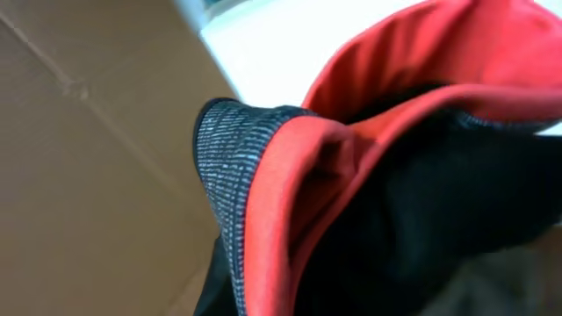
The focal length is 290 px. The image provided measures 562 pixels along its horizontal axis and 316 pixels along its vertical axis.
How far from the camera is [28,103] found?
0.369 m

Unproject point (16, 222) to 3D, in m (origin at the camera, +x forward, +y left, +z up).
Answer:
(0.368, 0.349, -0.083)

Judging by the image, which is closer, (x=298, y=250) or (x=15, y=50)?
(x=298, y=250)

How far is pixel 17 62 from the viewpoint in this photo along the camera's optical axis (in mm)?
359

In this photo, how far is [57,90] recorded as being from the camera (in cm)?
39.0

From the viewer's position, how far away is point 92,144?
42.4 centimetres

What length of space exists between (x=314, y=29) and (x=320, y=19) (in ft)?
0.054

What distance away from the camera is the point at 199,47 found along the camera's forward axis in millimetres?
536

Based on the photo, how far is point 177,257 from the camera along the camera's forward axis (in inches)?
21.22

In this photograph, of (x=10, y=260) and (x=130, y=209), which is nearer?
(x=10, y=260)

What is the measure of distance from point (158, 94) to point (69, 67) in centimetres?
12.7

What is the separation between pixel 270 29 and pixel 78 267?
0.477 m

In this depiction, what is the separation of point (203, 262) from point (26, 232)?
0.295 metres

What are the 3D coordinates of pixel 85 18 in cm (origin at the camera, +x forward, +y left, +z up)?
(40.7, 28.6, 20.2)

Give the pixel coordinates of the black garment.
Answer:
(456,202)

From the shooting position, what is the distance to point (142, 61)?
466 mm

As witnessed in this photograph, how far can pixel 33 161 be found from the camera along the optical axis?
376mm

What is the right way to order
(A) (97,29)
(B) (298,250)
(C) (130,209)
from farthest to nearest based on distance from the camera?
(C) (130,209), (A) (97,29), (B) (298,250)
